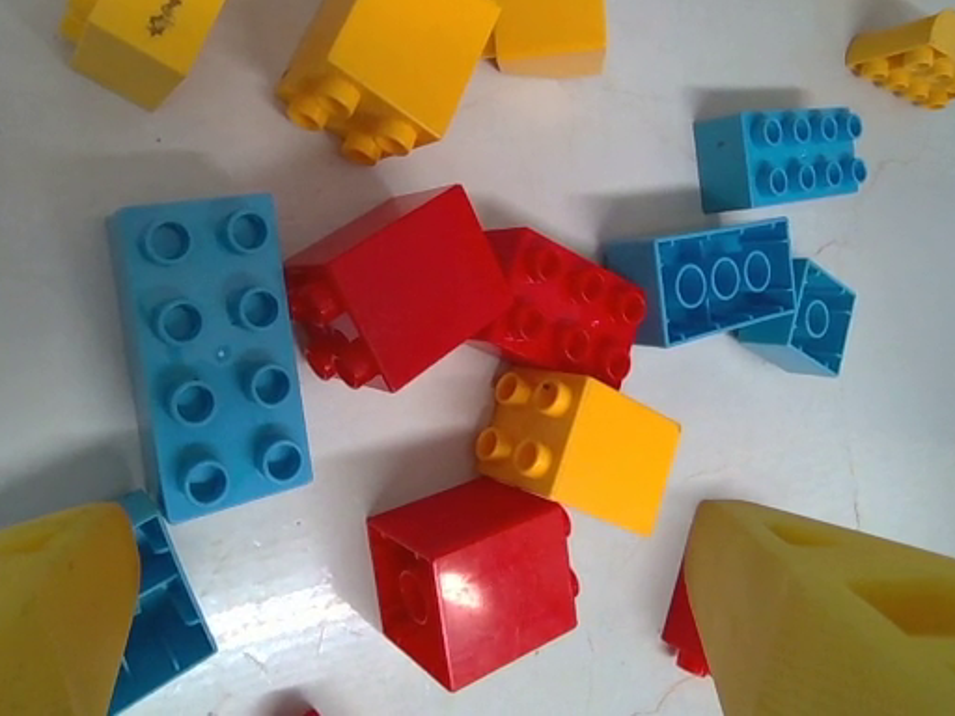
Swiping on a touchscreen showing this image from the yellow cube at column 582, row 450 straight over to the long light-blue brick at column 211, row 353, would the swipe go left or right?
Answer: Left.
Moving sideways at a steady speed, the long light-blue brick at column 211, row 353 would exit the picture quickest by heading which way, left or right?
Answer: Left.
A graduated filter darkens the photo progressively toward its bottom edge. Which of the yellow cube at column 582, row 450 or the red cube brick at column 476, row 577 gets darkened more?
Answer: The red cube brick.
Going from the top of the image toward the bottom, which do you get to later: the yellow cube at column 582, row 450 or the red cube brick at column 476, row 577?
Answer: The red cube brick.
